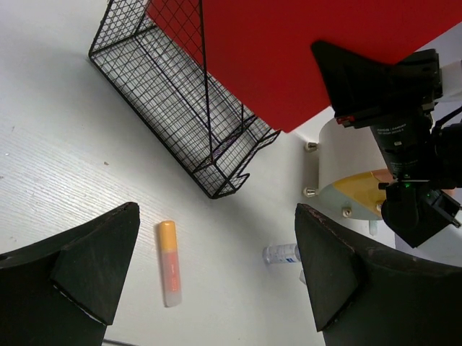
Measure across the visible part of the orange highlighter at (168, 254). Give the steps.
Physical size ≈ 12.1 cm
Edges: (166, 220), (173, 306)
Apparent size = √((173 − 166)² + (306 − 220)²) = 86 px
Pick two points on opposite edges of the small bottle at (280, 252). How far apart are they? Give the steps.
Physical size ≈ 3.2 cm
Edges: (280, 244), (282, 263)
Apparent size = √((282 − 280)² + (263 − 244)²) = 19 px
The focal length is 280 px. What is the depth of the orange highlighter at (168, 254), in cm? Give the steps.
Depth = focal length × physical size / apparent size = 280 × 12.1 / 86 = 39.4 cm
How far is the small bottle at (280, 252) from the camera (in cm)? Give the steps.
Depth = focal length × physical size / apparent size = 280 × 3.2 / 19 = 47.2 cm
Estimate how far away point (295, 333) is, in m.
0.527
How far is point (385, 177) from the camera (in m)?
0.502
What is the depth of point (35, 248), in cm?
8.4
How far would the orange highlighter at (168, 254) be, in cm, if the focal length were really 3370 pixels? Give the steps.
Depth = focal length × physical size / apparent size = 3370 × 12.1 / 86 = 474.2 cm
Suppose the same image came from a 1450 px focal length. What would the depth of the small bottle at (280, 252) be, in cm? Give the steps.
Depth = focal length × physical size / apparent size = 1450 × 3.2 / 19 = 244.2 cm
